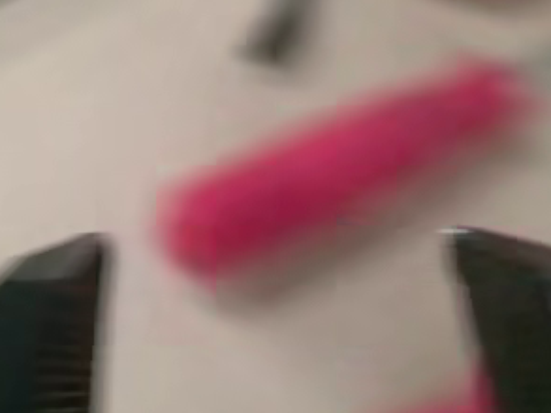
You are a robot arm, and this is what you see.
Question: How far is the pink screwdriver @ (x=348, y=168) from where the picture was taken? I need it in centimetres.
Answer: 16 cm.

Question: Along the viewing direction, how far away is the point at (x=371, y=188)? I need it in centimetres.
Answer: 16 cm.

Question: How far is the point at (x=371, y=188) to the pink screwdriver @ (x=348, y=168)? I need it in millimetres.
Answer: 7 mm.

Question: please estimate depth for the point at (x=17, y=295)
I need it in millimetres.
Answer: 76 mm.

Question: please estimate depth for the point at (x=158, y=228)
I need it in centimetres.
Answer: 16 cm.

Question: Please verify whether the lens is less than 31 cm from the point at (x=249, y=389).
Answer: Yes.

